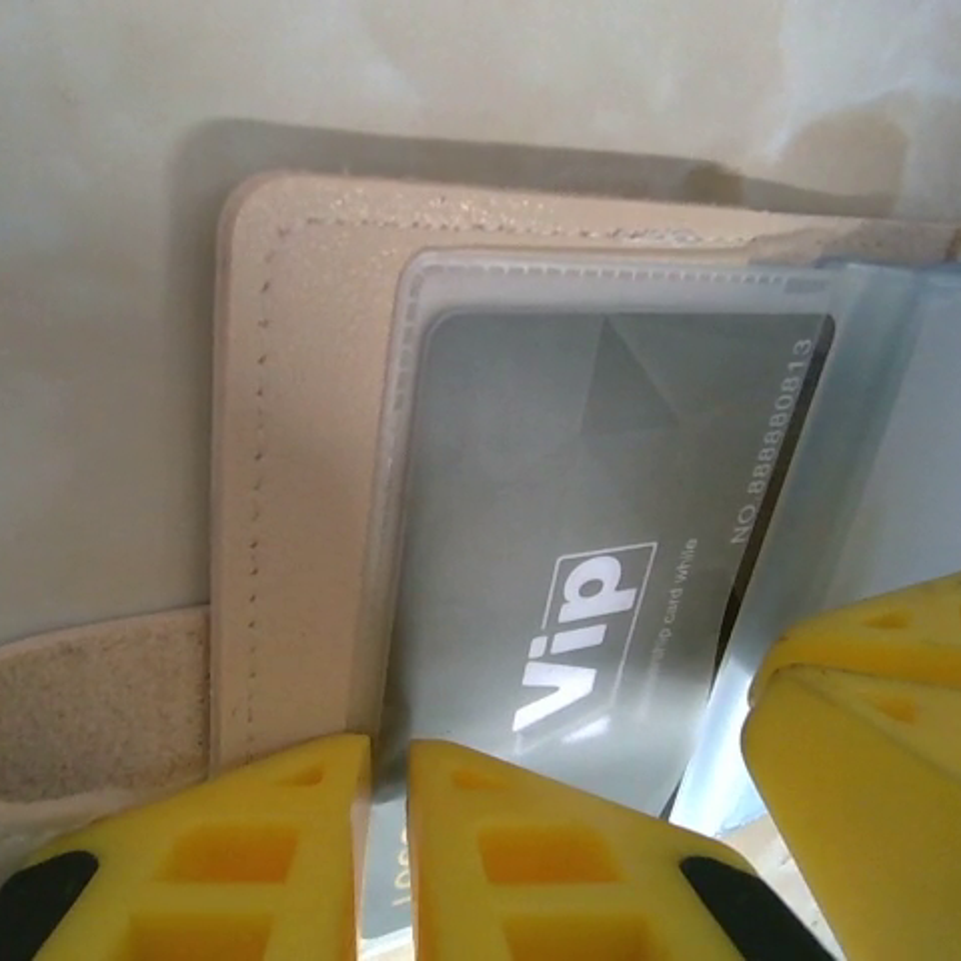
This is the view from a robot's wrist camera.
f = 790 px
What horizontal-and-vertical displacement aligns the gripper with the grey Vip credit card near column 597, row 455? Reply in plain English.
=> 0.9 inches right and 1.4 inches up to line up with the grey Vip credit card near column 597, row 455.
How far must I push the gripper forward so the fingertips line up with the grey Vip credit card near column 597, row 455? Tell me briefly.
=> Close to 0.5 inches.
